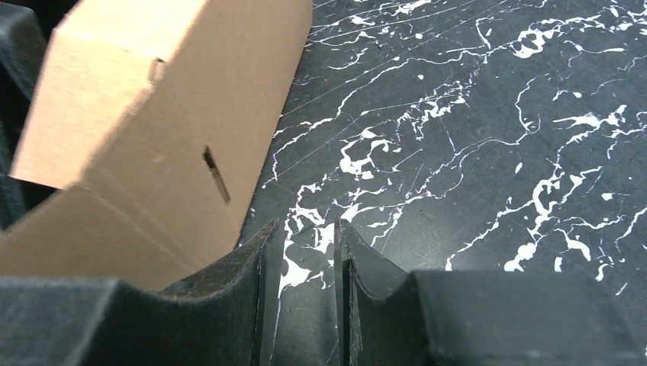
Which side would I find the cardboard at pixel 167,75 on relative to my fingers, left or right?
It's left for the cardboard at pixel 167,75.
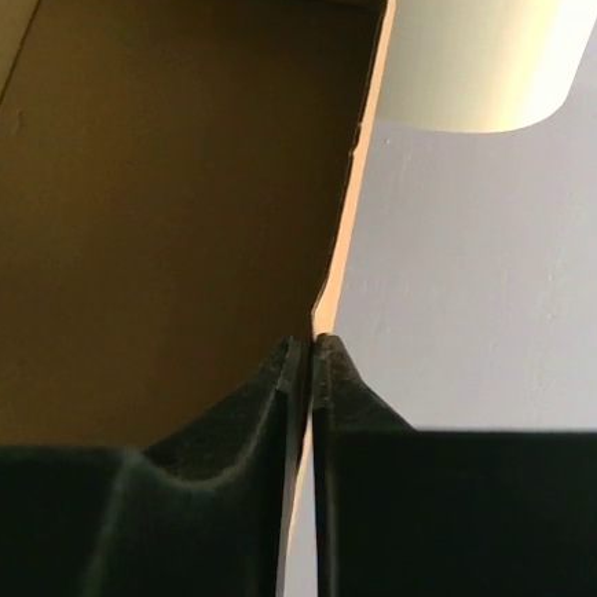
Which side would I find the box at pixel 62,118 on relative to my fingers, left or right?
It's left for the box at pixel 62,118.
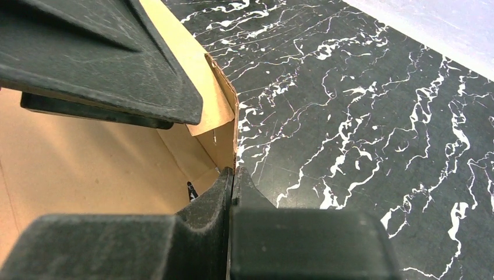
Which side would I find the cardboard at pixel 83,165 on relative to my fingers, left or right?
It's left for the cardboard at pixel 83,165.
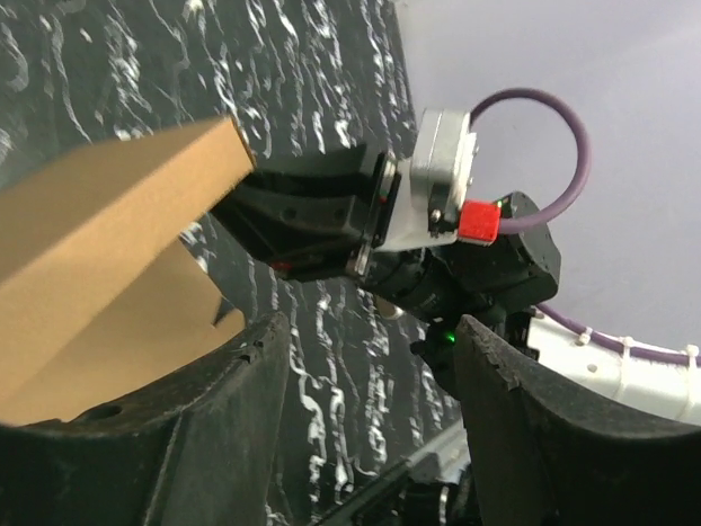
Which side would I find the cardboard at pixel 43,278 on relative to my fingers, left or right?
It's left for the cardboard at pixel 43,278.
